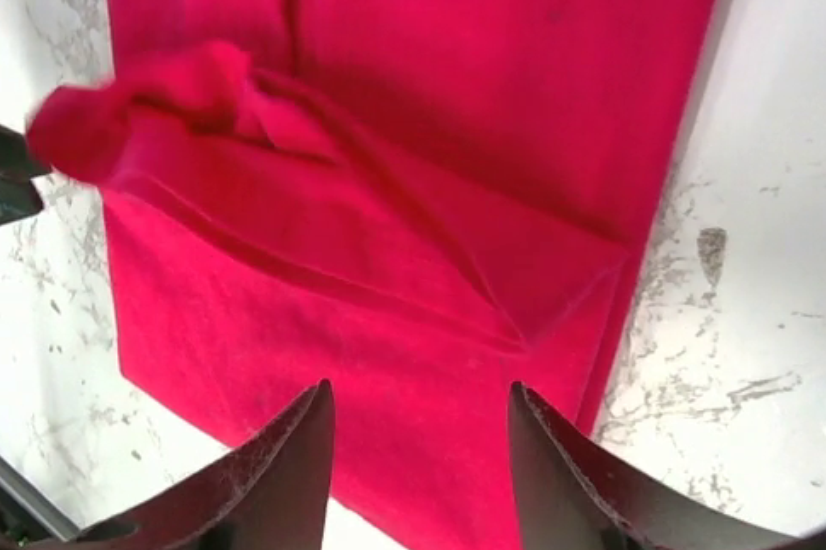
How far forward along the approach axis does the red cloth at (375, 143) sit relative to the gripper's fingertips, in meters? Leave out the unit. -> 0.088
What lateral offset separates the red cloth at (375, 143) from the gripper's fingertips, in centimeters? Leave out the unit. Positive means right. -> -1.3
